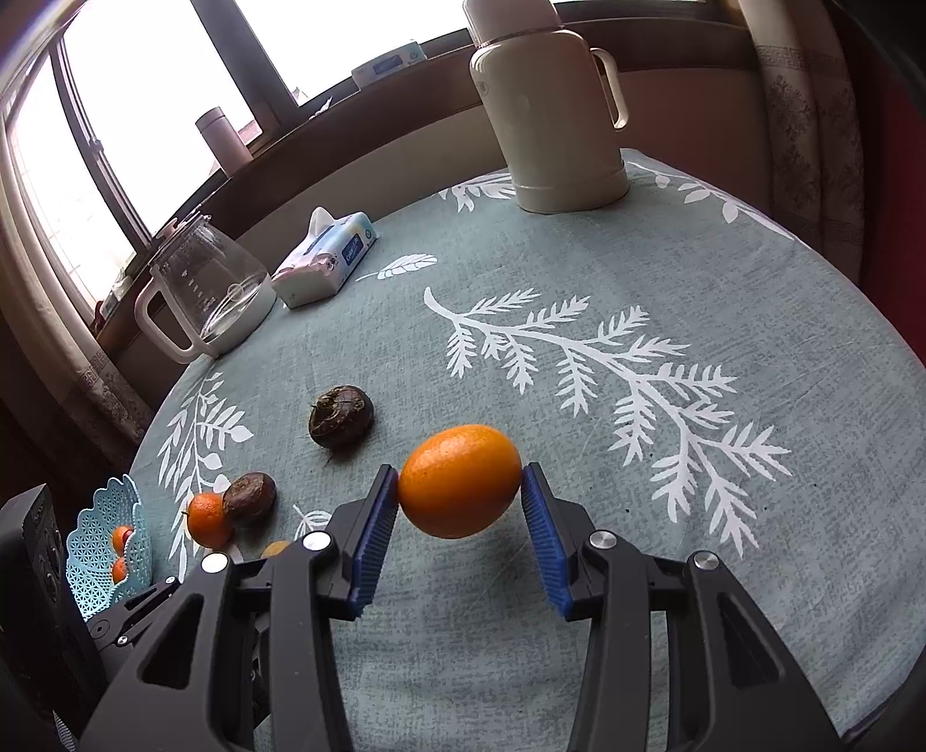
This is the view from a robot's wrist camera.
Is pulling the tissue pack at pixel (319, 265) to the right in the photo a way to move it away from the orange at pixel (461, 479)?

no

In a Cartesian frame with y pointing up over the image, would subtracting the y of the tissue pack at pixel (319, 265) from the y of the orange at pixel (461, 479) give a positive or negative number?

negative

Suppose a haze effect is added that grows stronger toward the bottom of the picture; which of the orange at pixel (461, 479) or the tissue pack at pixel (319, 265) looks hazier?

the orange

Knock the orange at pixel (461, 479) into the tissue pack at pixel (319, 265): which way does the tissue pack at pixel (319, 265) go on camera, left or right?

left

